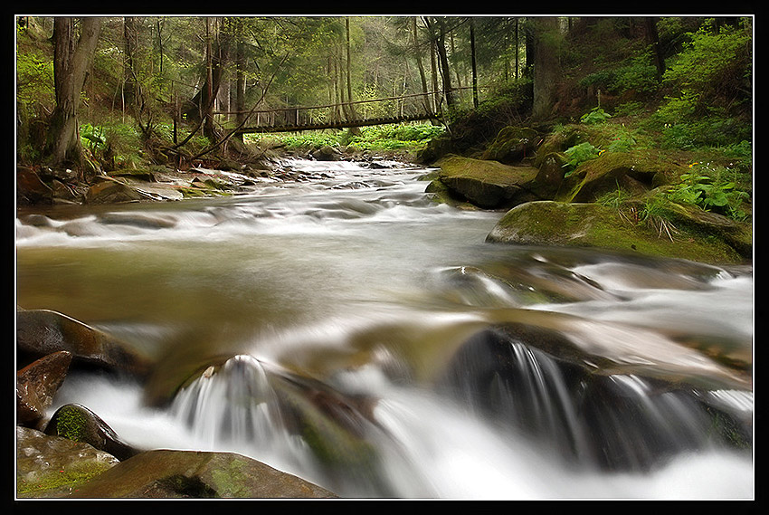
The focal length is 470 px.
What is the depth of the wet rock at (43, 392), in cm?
210.4
